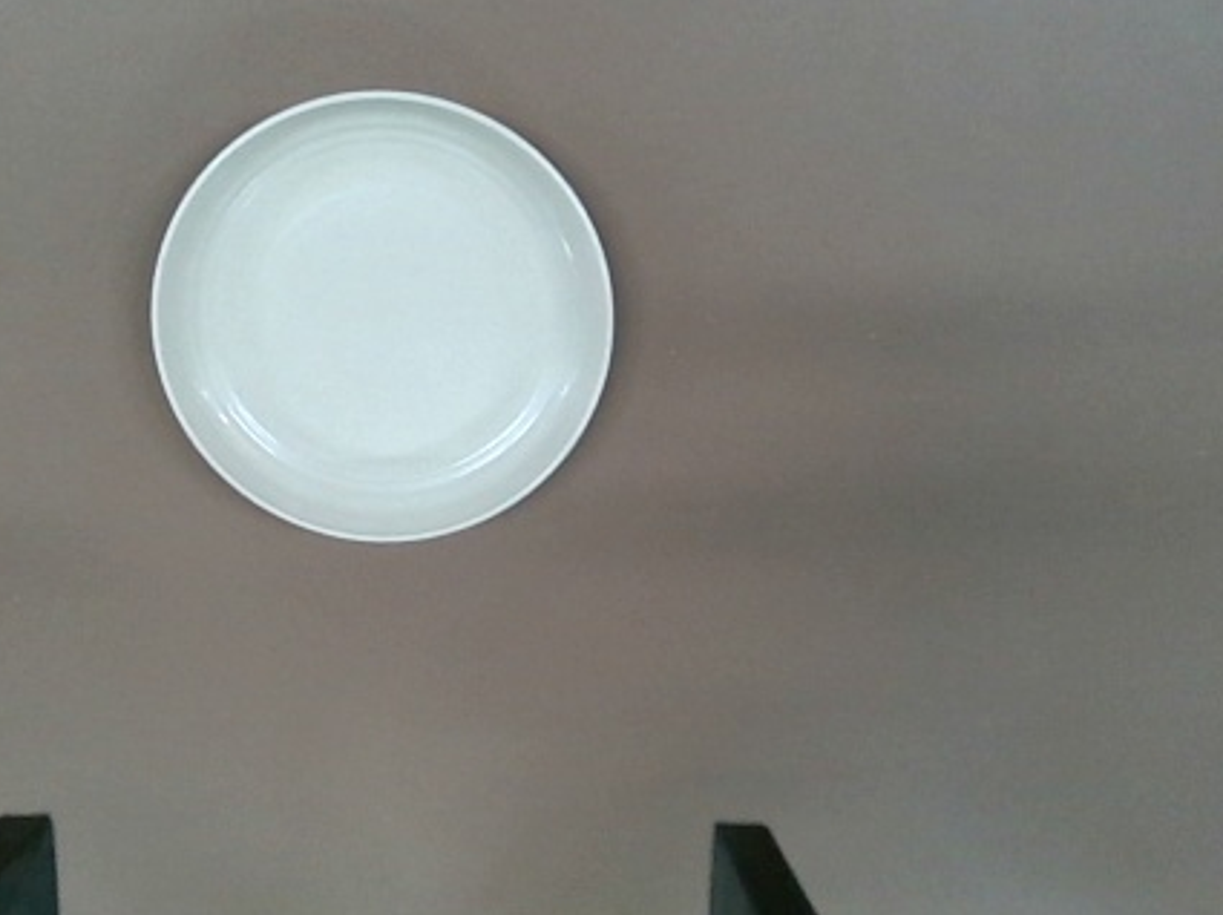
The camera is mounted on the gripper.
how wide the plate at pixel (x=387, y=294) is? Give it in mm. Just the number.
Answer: 197
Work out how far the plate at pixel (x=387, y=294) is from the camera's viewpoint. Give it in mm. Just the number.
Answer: 496
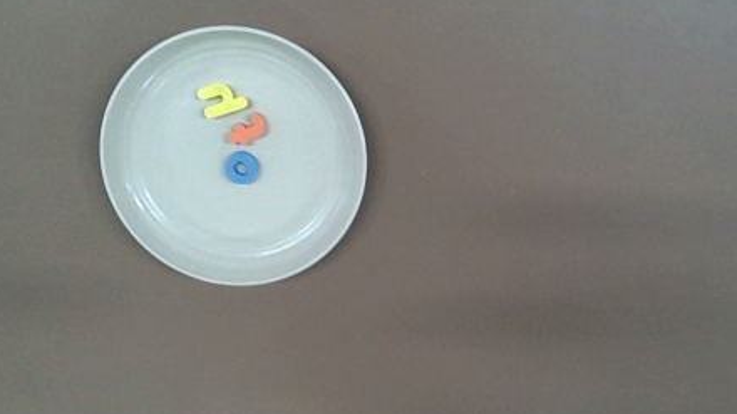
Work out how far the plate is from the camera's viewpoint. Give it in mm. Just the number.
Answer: 502
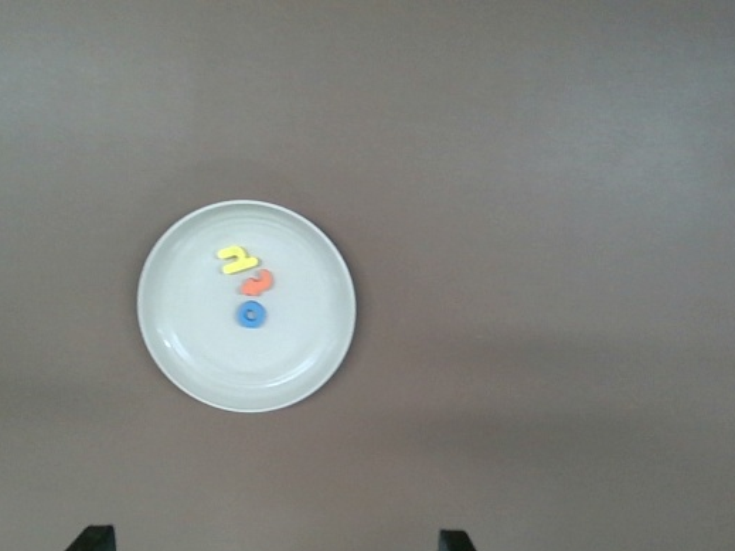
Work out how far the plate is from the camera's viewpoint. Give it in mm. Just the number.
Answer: 516
